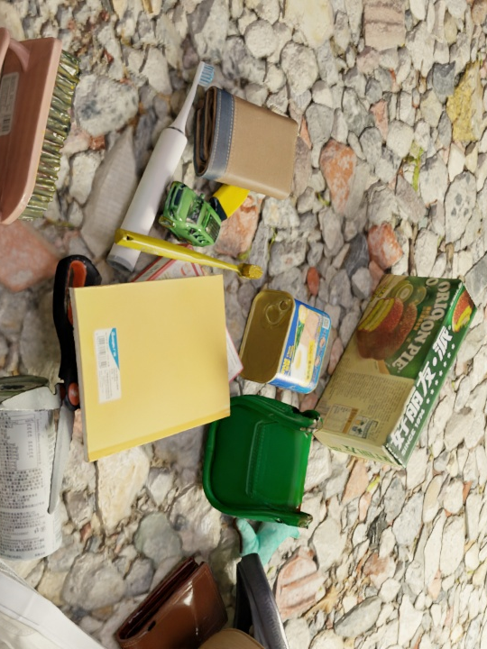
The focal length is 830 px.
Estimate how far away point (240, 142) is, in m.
0.815
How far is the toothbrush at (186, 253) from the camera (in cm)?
78.8
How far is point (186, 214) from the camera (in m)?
0.774
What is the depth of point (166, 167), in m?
0.764
